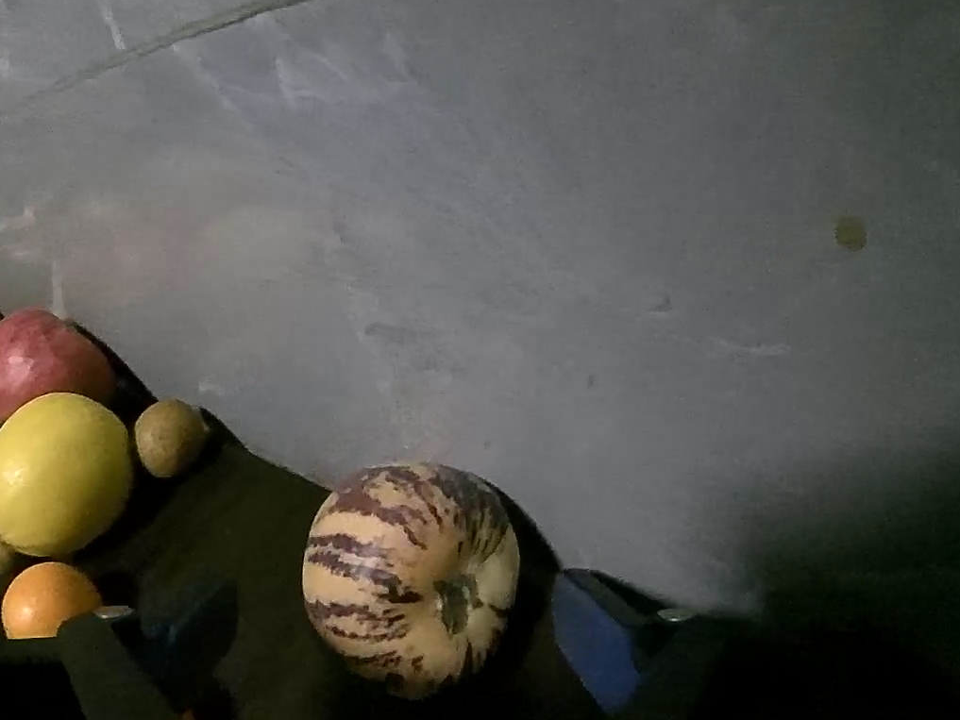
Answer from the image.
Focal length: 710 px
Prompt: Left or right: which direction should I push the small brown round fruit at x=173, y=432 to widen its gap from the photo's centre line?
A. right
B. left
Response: B.

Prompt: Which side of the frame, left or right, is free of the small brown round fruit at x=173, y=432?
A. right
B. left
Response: A.

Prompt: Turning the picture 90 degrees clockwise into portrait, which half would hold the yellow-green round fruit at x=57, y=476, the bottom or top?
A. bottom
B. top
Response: B.

